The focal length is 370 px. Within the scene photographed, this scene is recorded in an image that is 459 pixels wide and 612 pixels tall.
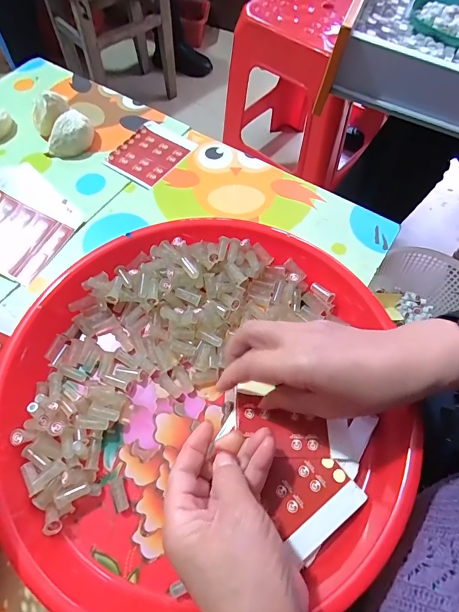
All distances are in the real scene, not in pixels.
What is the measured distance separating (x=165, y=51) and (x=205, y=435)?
4.854 feet

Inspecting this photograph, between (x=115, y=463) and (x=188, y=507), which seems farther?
(x=115, y=463)

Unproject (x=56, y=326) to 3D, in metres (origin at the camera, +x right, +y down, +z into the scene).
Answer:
(-0.159, 0.019, 0.341)

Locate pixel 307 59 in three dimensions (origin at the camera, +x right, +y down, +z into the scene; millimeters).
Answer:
(154, -486, 730)

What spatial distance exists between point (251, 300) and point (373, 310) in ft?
0.36

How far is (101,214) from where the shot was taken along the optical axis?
428mm

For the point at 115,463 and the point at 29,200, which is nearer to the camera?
the point at 115,463

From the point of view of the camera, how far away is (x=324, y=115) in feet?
2.67

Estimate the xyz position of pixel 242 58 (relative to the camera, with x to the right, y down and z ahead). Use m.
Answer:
(0.031, -0.569, 0.849)

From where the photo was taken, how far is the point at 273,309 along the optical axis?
1.169 ft

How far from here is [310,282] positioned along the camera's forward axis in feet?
1.19

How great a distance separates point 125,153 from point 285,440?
39.4 centimetres

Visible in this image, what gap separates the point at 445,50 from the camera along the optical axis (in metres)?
0.63

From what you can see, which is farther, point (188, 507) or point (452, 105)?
point (452, 105)

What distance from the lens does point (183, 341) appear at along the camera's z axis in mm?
338

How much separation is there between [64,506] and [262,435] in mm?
158

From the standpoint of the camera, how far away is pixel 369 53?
1.696 ft

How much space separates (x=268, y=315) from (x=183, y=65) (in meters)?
1.45

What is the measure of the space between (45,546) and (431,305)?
86.3 centimetres

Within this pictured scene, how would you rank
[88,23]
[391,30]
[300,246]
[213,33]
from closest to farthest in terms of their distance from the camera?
[300,246], [391,30], [88,23], [213,33]

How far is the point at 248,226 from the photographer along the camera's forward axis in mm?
365

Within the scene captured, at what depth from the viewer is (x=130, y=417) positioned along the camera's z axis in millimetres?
314

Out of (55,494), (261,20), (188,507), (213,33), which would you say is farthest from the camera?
(213,33)
